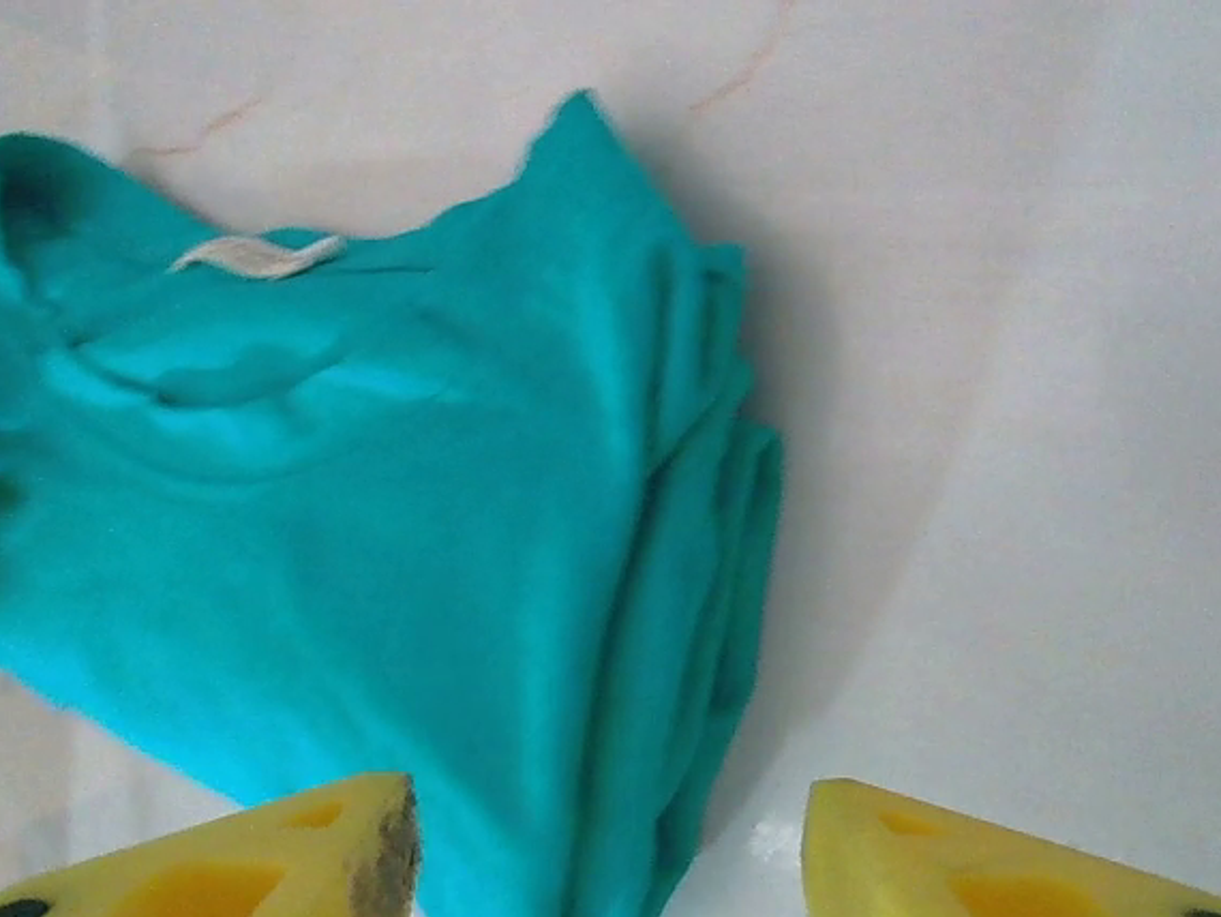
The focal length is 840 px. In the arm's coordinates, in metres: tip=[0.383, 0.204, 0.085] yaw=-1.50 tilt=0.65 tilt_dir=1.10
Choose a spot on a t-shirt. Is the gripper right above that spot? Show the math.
T-shirt: at (457, 558)
Going straight down, the gripper lands at: (824, 652)
Gap right in the image ≈ -0.051 m
Gap up in the image ≈ 0.019 m
Image right, in the arm's axes = (cos(yaw), sin(yaw)) = (cos(-1.50), sin(-1.50)) = (0.071, -0.997)
Image up, in the arm's axes = (-sin(yaw), cos(yaw)) = (0.997, 0.071)
Move = gap right · image right + gap up · image up = -0.051 · (0.071, -0.997) + 0.019 · (0.997, 0.071) = (0.015, 0.052) m
Target = tip + move = (0.383, 0.204) + (0.015, 0.052) = (0.398, 0.256) m
Distance to move = √(0.015² + 0.052²) = 0.054 m
Lined up (within 0.02 m)? 0.054 ≥ 0.02, so no
